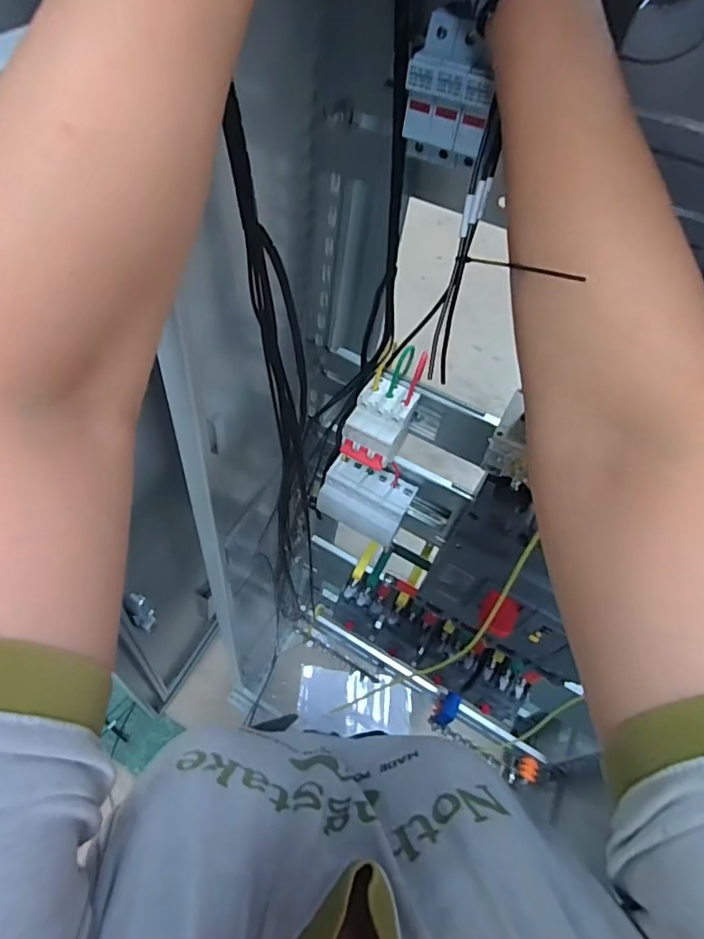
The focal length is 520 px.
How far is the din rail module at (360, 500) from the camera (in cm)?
67.8
